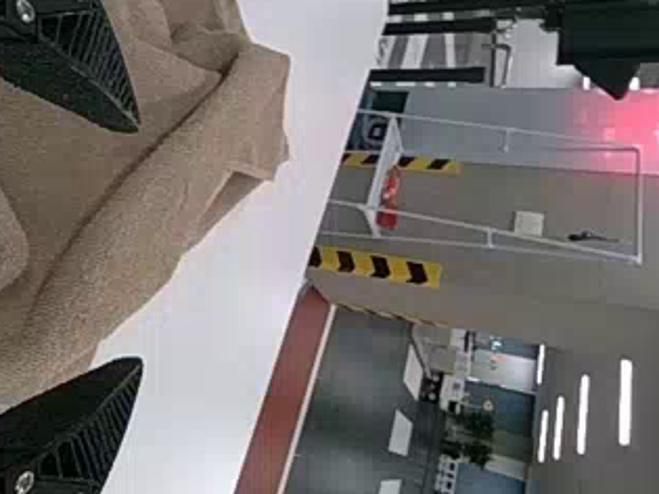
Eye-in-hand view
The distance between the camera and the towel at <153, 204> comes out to 0.3 metres.
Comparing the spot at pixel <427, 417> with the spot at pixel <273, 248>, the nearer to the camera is the spot at pixel <273, 248>.
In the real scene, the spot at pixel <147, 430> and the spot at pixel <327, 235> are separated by 2.1 metres, point to point.
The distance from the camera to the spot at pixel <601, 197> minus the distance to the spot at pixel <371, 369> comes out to -2.4 metres.
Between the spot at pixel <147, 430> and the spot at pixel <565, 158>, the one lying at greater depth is the spot at pixel <565, 158>.
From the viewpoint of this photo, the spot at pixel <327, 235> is 2.4 metres away.
